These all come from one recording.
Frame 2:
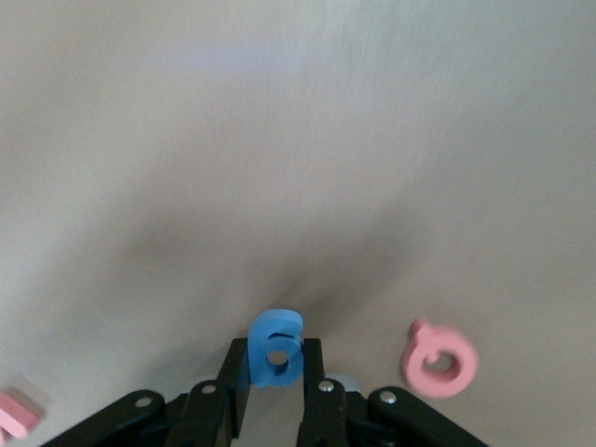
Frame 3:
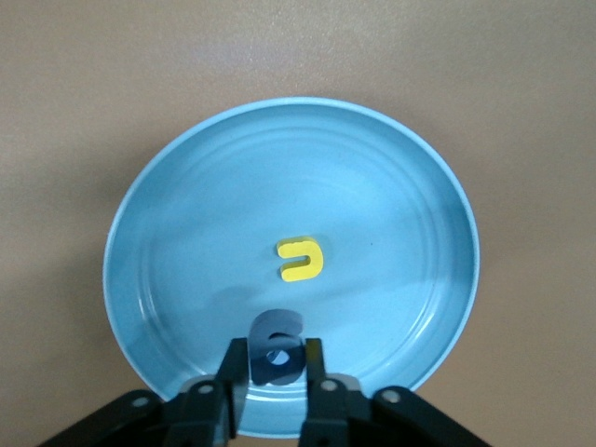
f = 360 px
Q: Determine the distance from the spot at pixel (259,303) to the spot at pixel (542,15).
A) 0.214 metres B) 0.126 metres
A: A
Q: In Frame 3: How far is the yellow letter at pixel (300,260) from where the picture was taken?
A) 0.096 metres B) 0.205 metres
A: B
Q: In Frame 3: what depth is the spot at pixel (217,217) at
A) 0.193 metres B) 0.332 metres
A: A
